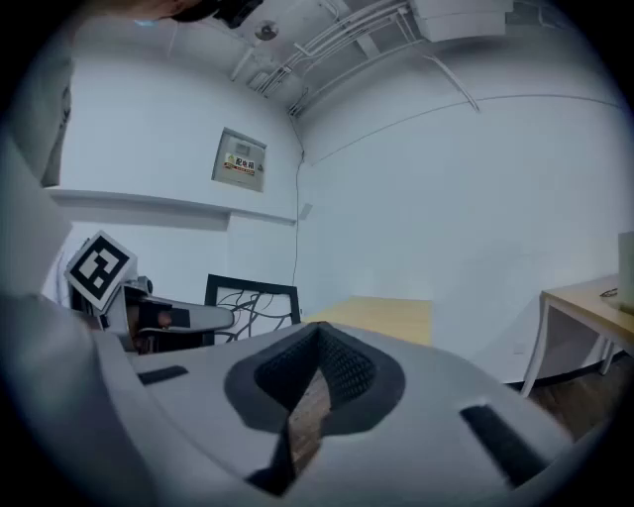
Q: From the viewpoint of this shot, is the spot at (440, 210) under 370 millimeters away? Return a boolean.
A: False
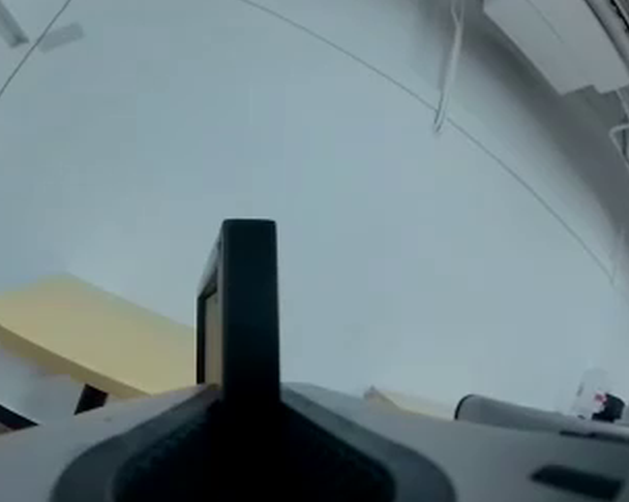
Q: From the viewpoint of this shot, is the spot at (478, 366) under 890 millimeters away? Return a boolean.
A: False
